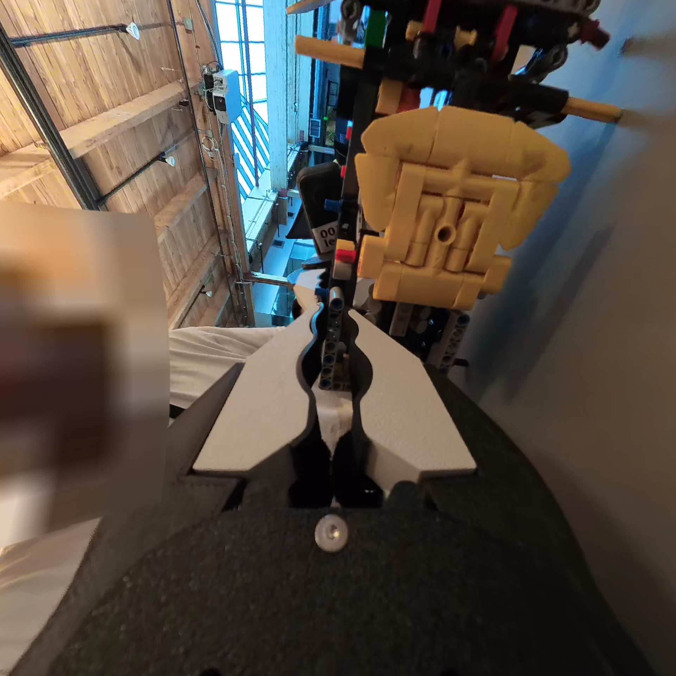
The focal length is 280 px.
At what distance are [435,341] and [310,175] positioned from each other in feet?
0.672

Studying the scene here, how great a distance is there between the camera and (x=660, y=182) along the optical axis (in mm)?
88

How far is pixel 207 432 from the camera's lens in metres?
0.072

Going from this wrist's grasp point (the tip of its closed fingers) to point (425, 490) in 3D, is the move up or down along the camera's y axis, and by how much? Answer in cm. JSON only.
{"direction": "down", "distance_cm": 4.8}

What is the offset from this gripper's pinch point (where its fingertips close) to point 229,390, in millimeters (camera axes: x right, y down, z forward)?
(-32, 31, -67)

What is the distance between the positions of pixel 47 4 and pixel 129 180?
1433 millimetres

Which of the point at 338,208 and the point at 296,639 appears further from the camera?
the point at 338,208

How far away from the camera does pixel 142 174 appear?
3750mm

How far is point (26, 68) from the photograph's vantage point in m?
2.303

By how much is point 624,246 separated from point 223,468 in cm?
14.1

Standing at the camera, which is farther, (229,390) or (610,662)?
(229,390)

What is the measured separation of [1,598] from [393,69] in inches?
20.21

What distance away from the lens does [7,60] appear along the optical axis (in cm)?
183.2

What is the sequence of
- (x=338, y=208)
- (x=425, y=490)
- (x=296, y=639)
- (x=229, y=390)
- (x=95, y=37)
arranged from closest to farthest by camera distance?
(x=296, y=639) < (x=425, y=490) < (x=229, y=390) < (x=338, y=208) < (x=95, y=37)

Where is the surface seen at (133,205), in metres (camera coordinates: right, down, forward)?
(-2.658, -1.717, 3.682)

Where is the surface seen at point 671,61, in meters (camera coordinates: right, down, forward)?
(0.107, -0.089, 0.091)

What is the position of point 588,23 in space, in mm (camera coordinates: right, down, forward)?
(83, -104, 94)

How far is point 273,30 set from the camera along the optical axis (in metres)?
4.891

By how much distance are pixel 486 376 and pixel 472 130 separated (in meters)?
0.123

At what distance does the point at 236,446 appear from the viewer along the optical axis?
69 mm

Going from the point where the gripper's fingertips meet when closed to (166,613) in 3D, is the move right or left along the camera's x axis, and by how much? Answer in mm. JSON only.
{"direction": "left", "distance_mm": 24}

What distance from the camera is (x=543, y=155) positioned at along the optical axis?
89 mm

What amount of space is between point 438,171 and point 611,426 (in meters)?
0.099

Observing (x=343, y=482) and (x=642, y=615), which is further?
(x=343, y=482)

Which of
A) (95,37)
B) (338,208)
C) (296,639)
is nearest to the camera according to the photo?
(296,639)

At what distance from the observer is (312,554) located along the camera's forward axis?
47mm

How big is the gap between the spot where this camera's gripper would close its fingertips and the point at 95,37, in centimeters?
467.5
